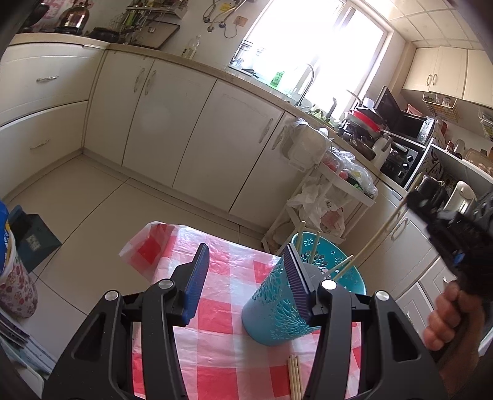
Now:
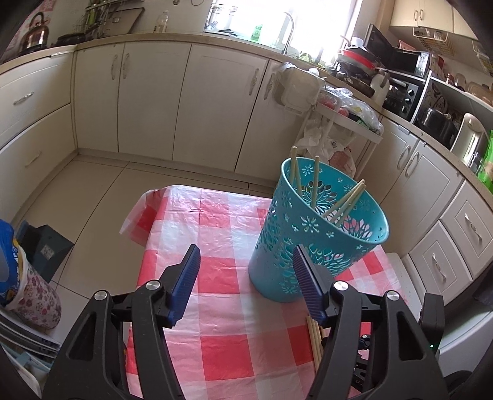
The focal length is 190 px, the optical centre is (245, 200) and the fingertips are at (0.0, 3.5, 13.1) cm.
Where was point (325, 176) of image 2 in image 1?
[321, 248]
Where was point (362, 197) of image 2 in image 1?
[350, 270]
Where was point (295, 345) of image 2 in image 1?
[275, 381]
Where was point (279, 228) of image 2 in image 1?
[281, 290]
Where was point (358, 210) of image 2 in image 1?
[344, 279]
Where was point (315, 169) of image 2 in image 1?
[314, 242]
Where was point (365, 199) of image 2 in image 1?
[351, 270]
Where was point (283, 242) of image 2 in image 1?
[282, 301]
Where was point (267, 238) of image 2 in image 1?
[267, 295]
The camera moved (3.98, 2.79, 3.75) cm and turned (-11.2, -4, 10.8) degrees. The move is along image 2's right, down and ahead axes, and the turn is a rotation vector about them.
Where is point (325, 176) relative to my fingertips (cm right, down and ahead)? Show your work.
In image 1: (321, 248)
Lens distortion: too large to triangulate
Estimated depth ≈ 23.3 cm
Right of the camera ≈ 10.6 cm
Down from the camera ≈ -3.1 cm
Offset = (right, down, depth) − fingertips = (10.6, -3.1, 23.3) − (0.0, 3.5, 13.1) = (10.6, -6.6, 10.2) cm
If I closed now, would that point be between the fingertips? no
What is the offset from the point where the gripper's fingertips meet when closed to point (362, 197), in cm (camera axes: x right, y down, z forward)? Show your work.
In image 1: (350, 270)
Lens distortion: too large to triangulate
Estimated depth ≈ 20.9 cm
Right of the camera ≈ 14.9 cm
Down from the camera ≈ -0.4 cm
Offset = (right, down, depth) − fingertips = (14.9, -0.4, 20.9) − (0.0, 3.5, 13.1) = (14.9, -3.9, 7.8) cm
If I closed now, would that point be between the fingertips? no
